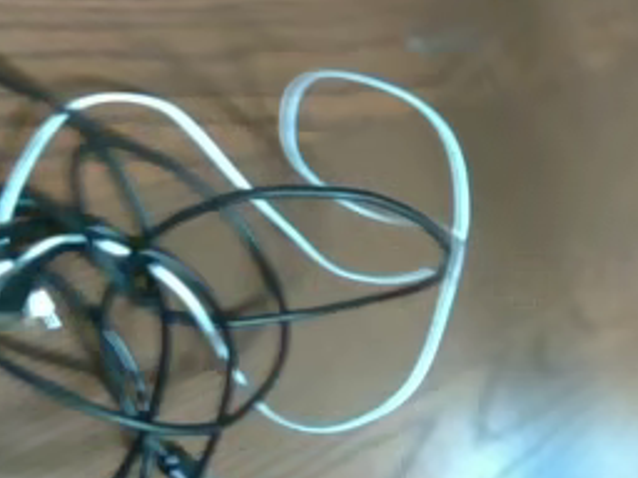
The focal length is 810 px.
Please report the distance between the lens and the surface at <417, 36>. Tell me briefly.
Answer: The depth is 0.542 m.
I'm trying to figure out if the surface at <507, 103> or the surface at <599, 63> is closer to the camera. Which? Tell me briefly.
Answer: The nearer one is the surface at <507, 103>.
From the camera's point of view, is the surface at <285, 36> more than 0.8 m away?
Answer: no
Based on this photo, what's the distance between the surface at <507, 103> and the surface at <375, 297>? Tell me briefly.
Answer: approx 0.231 m
How far do you reckon the surface at <599, 63> is from the surface at <417, 36>? Tell me briefly.
Answer: The distance is about 0.310 m.
Find the distance between the surface at <16, 312> and the surface at <285, 36>. Tell me briefly.
Answer: About 0.218 m.
Looking at this photo, would you say the surface at <375, 297> is nearer to the camera than the surface at <16, 312>?
Answer: no
